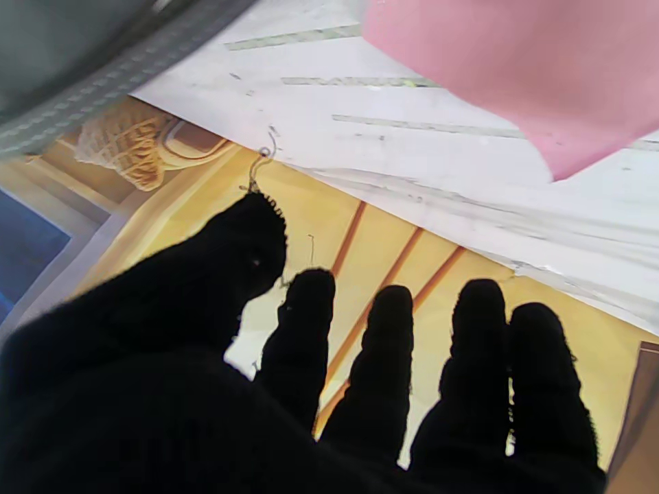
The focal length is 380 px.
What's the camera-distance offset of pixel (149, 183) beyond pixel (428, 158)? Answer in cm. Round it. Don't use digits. twenty-eight centimetres
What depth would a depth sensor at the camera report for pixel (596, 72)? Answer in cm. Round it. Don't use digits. seventeen centimetres
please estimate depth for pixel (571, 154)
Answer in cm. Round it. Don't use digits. twenty-two centimetres
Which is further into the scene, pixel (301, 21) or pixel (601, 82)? pixel (301, 21)
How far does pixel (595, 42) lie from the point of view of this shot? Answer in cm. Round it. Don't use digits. sixteen centimetres
